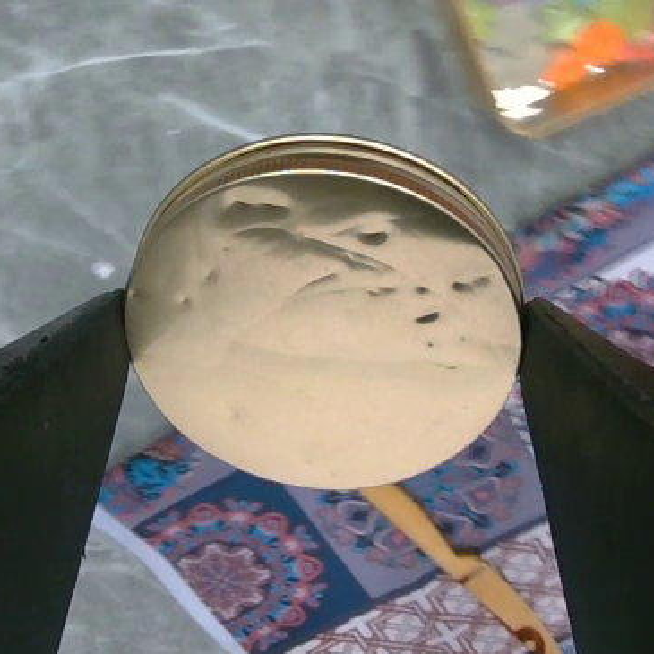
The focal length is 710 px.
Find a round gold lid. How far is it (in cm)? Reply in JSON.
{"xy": [325, 310], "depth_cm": 13.4}
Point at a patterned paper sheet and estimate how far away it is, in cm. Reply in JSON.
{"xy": [282, 572], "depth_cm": 37.2}
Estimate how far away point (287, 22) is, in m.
0.284
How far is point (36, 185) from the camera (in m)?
0.295
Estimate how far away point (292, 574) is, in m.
0.373
